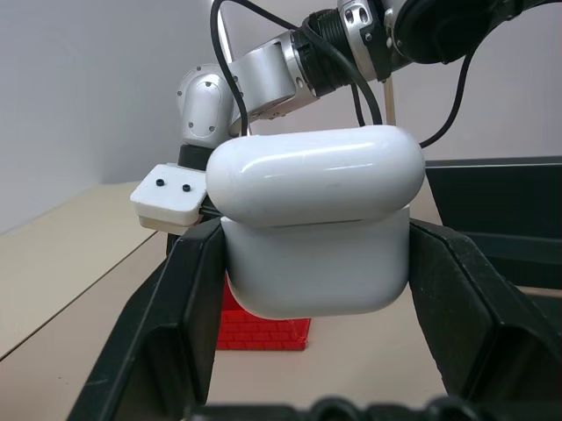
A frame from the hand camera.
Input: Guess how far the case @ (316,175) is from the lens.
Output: About 2.9 inches from the camera.
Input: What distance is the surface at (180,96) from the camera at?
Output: Looks like 11.3 inches.
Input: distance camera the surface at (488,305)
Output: Its depth is about 2.4 inches.
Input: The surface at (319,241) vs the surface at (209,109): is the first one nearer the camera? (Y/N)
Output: Y
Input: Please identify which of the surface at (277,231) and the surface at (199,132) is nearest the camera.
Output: Pretty sure it's the surface at (277,231).
